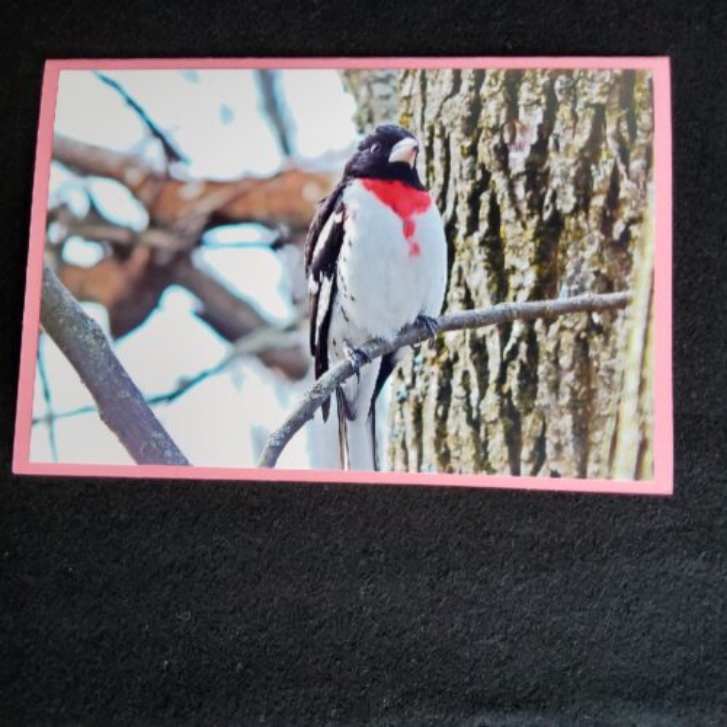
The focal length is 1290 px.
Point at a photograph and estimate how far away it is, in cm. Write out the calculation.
Location: (351, 274)
Opposite edges: (31, 274), (671, 274)
Apparent size = 671 - 31 = 640 px
Actual size ≈ 16.8 cm
Depth = focal length · actual size / apparent size = 1290 · 16.8 / 640 = 33.9 cm
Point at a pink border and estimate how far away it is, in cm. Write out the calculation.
Location: (362, 476)
Opposite edges: (25, 295), (671, 307)
Apparent size = √((671 - 25)² + (307 - 295)²) = 646 px
Actual size ≈ 17.0 cm
Depth = focal length · actual size / apparent size = 1290 · 17.0 / 646 = 33.9 cm
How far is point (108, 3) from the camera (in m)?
0.359
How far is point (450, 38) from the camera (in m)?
0.348
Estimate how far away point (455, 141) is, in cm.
33.9
